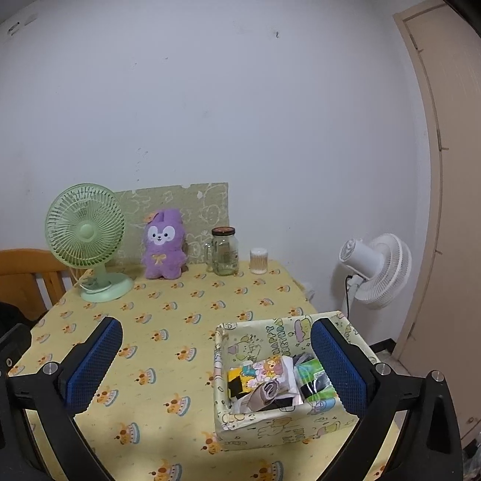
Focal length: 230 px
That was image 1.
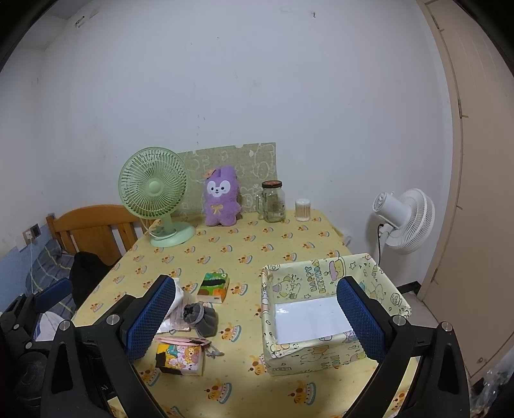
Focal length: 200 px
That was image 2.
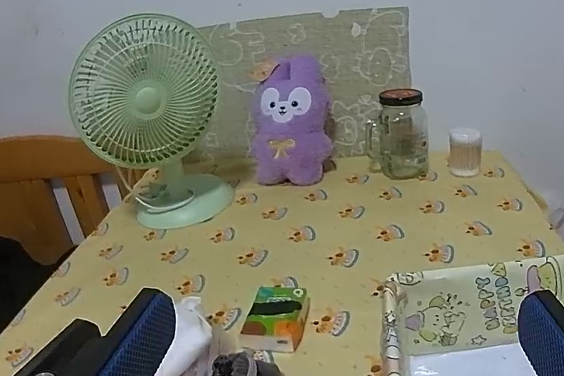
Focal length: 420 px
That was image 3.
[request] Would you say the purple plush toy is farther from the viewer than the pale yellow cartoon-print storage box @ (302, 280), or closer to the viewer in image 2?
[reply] Farther.
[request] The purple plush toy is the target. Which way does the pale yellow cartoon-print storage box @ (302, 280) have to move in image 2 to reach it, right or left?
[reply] Left.
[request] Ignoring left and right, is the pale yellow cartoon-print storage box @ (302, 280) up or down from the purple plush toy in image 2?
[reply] Down.
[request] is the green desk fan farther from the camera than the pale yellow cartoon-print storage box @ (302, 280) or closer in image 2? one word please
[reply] Farther.
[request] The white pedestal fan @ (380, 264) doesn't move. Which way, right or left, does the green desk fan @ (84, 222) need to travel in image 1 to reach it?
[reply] Right.
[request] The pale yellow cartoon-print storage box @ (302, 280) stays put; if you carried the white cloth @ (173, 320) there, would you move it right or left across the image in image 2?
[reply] Right.
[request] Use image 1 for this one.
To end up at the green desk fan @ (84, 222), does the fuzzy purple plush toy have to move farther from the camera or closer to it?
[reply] Closer.
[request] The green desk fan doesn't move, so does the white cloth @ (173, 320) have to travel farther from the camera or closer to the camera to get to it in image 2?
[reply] Farther.
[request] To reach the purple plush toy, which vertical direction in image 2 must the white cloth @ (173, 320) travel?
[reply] Up.
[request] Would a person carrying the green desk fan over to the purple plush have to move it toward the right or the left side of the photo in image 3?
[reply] Right.
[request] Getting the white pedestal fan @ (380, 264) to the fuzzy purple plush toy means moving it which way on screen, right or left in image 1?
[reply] Left.
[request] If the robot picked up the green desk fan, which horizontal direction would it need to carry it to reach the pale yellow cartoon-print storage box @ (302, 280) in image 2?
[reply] Right.
